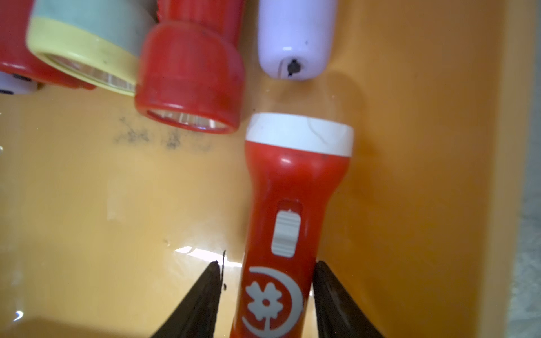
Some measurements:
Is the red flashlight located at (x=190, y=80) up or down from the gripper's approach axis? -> It's up.
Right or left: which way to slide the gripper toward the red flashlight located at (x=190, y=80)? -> From what I can see, left.
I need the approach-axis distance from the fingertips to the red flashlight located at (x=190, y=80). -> 2.7 centimeters.
